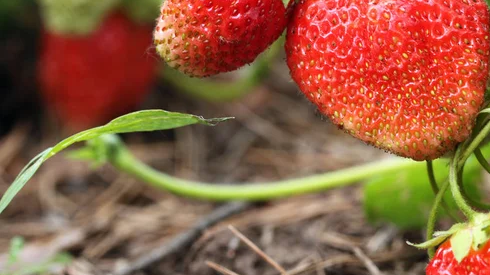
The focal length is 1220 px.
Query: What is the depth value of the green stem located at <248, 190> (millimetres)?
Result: 364 mm
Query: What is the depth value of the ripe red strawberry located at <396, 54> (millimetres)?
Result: 251 mm
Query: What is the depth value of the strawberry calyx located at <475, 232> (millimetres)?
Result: 244 mm
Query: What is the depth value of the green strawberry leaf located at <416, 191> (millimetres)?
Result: 348 mm
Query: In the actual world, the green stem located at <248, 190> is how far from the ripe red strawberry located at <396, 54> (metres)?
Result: 0.12 m
